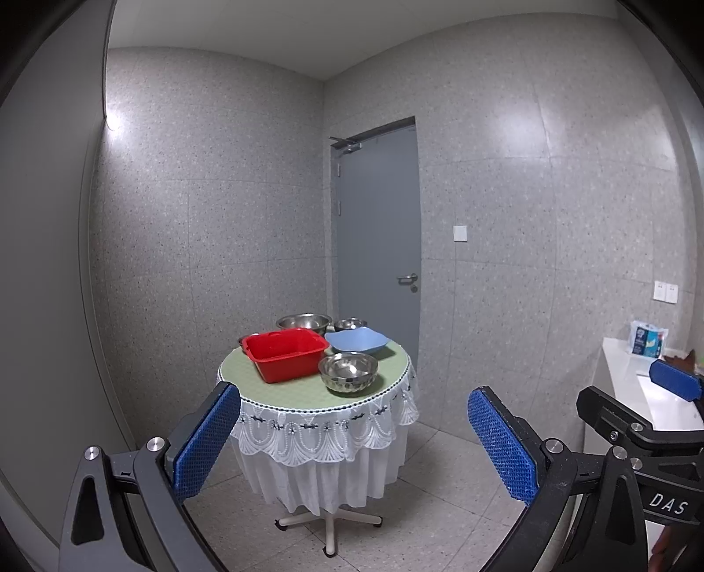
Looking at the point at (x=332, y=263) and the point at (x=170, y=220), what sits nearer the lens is the point at (x=170, y=220).
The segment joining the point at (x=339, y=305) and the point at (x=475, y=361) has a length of 1.27 m.
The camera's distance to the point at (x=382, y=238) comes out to 1.93 m.
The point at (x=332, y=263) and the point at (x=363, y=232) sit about 0.43 m from each other.
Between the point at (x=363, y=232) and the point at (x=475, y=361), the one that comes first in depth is the point at (x=475, y=361).
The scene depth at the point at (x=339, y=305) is 2.38 m.
